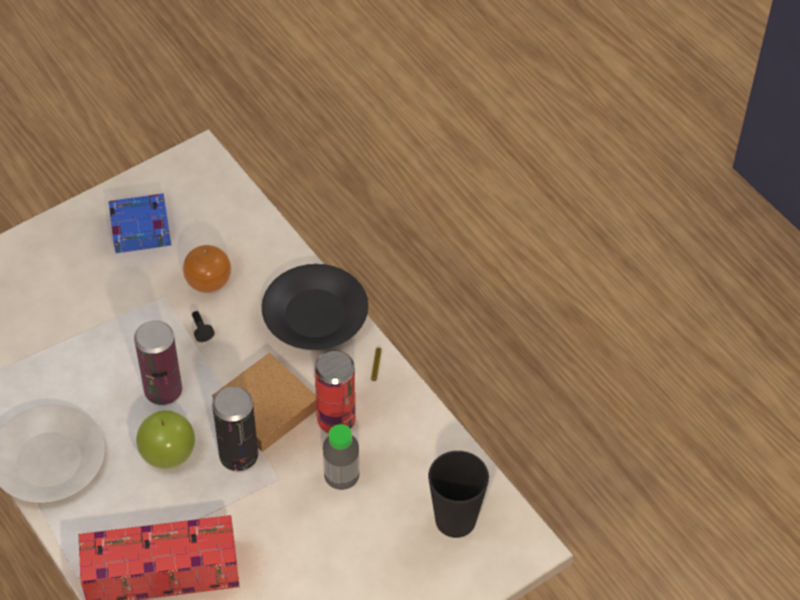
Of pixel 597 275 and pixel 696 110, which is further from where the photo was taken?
pixel 696 110

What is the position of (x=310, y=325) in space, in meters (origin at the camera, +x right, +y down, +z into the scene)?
(-0.127, 0.036, 2.568)

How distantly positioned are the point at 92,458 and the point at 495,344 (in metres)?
1.097

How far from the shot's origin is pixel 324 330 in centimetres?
256.3

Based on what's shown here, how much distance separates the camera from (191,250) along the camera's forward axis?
8.477 feet

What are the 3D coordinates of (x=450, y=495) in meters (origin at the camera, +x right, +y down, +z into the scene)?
(0.067, 0.258, 2.387)

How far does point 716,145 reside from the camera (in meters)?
3.633

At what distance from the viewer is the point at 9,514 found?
10.235 feet

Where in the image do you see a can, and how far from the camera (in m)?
(335, 390), 2.372 m

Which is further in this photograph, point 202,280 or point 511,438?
point 511,438

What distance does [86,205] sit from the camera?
270.0 centimetres

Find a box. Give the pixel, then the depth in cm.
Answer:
[274, 399], 246.3 cm

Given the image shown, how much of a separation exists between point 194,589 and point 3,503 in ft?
3.030

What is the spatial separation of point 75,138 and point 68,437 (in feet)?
4.258

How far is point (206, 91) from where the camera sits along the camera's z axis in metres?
3.708

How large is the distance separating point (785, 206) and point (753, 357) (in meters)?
0.347

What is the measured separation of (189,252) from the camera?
2583 millimetres

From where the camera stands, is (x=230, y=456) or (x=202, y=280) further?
(x=202, y=280)

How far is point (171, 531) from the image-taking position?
7.528ft
